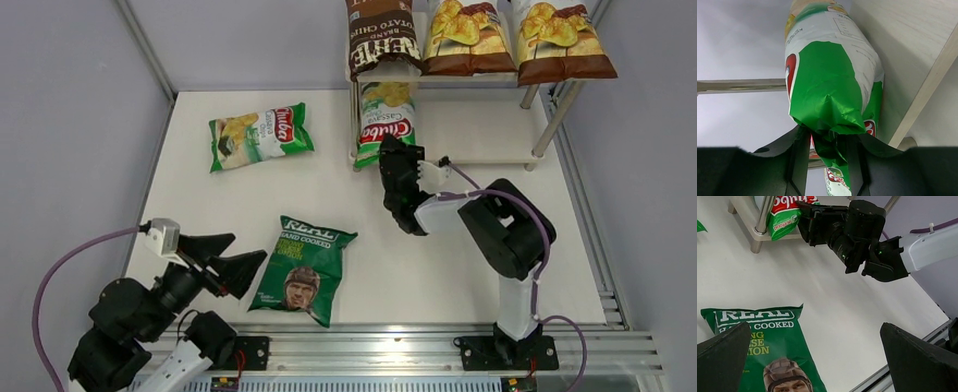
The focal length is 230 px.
Is the REAL bag at (x=770, y=371) sitting left or right of the fingertips? left
How far should the end effector advance along its axis to be level with the REAL bag at (x=770, y=371)? Answer in mm. 56 millimeters
